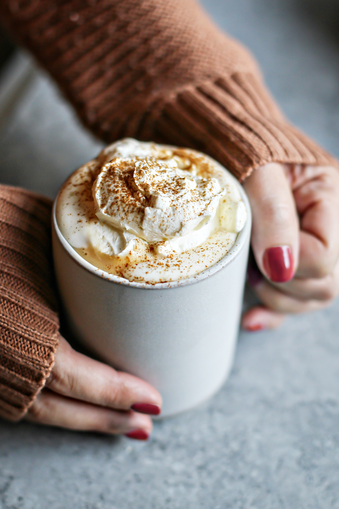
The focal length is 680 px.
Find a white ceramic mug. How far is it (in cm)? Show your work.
Pixel: (158, 319)
Opposite edges: (60, 293), (235, 342)
Size in pixels = √((235 - 60)² + (342 - 293)²) = 182 px
Actual size ≈ 8.4 cm
Distance = focal length × actual size / size in pixels = 680 × 8.4 / 182 = 31.4 cm
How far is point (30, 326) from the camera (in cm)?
31.8
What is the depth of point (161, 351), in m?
0.32
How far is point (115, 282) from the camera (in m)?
0.29
